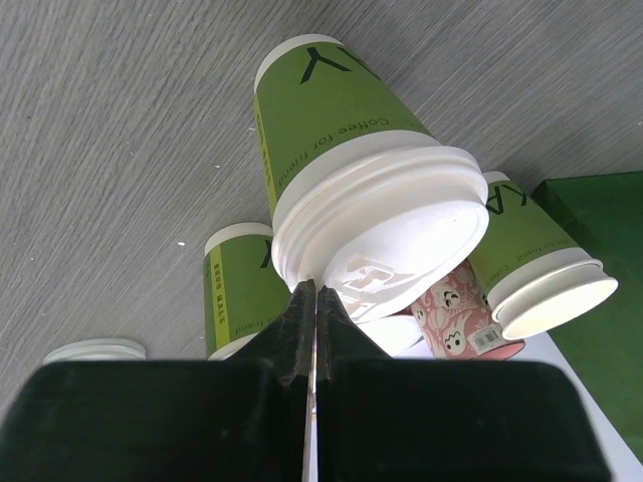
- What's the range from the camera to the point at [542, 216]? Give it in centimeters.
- 30.8 centimeters.
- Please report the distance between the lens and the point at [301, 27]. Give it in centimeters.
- 19.5 centimeters.
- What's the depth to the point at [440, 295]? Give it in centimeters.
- 39.2 centimeters.
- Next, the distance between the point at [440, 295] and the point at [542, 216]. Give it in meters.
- 0.125 meters.
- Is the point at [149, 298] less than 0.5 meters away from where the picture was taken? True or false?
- True.
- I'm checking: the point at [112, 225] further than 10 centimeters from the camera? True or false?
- True.
